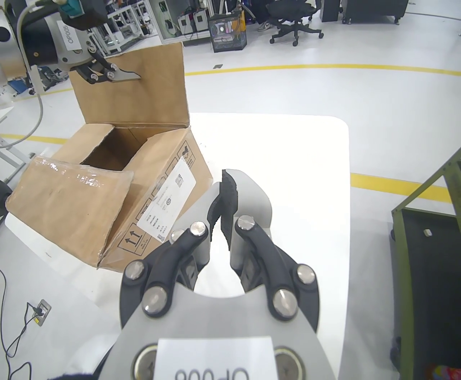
Q: Compute the real length of the white label at (157, 221).
A: about 12.6 cm
